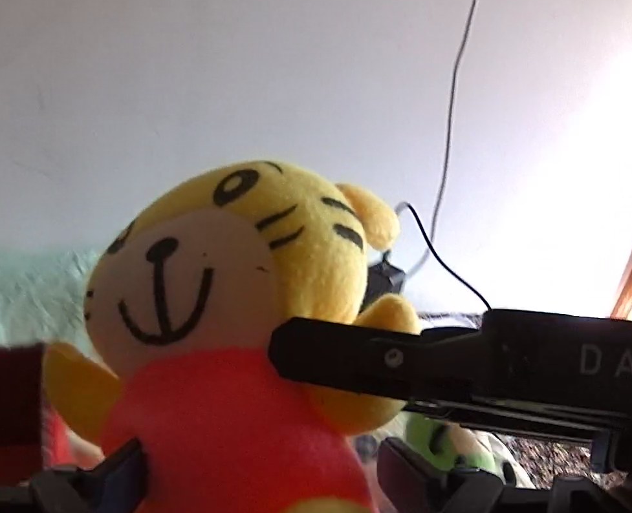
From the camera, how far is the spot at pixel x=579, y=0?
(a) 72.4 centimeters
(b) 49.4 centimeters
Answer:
(a) 72.4 centimeters
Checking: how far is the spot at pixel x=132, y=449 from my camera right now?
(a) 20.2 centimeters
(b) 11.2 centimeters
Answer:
(b) 11.2 centimeters
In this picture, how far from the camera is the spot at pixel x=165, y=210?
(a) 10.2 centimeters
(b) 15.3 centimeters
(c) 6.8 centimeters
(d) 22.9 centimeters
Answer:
(b) 15.3 centimeters
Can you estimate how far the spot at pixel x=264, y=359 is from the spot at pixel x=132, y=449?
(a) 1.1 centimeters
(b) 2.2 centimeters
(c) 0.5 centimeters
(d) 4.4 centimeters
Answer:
(d) 4.4 centimeters
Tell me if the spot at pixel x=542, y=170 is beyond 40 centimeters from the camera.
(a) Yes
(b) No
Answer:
(a) Yes
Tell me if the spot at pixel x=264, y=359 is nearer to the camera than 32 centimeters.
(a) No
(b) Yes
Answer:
(b) Yes
